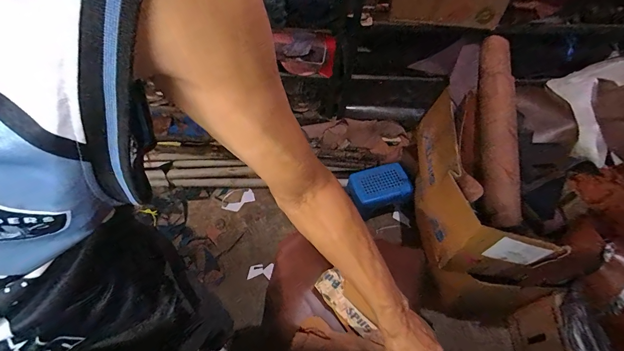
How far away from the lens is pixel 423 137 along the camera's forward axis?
1224 mm

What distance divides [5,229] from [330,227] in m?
0.271

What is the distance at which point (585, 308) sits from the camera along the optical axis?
0.827 meters

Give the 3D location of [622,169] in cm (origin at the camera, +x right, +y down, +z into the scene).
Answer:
(99.1, -1.8, 98.0)

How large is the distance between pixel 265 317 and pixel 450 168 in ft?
2.818

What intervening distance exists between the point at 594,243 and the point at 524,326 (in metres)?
0.356

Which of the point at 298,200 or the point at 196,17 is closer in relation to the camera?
the point at 196,17

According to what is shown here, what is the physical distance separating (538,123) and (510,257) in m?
0.588

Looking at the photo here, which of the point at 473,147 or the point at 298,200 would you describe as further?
the point at 473,147

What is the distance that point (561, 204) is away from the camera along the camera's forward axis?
99.3cm

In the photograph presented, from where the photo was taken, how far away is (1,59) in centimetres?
13.0

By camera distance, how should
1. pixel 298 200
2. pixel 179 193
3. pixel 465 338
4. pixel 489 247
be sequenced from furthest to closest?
pixel 179 193 > pixel 465 338 > pixel 489 247 > pixel 298 200

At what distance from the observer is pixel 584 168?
42.12 inches

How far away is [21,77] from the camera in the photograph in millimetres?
136

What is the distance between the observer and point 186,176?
1452mm

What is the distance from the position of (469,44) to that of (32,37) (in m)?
1.283

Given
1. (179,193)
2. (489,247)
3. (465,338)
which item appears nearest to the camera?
(489,247)

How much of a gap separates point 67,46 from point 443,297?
1.379m

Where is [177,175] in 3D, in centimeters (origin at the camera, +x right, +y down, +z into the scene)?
(-63.4, 0.1, 144.8)

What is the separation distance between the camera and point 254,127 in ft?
0.738

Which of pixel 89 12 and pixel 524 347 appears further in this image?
pixel 524 347

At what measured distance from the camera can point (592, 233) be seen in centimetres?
86.3

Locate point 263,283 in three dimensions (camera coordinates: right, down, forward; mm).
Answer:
(-195, 435, 1233)
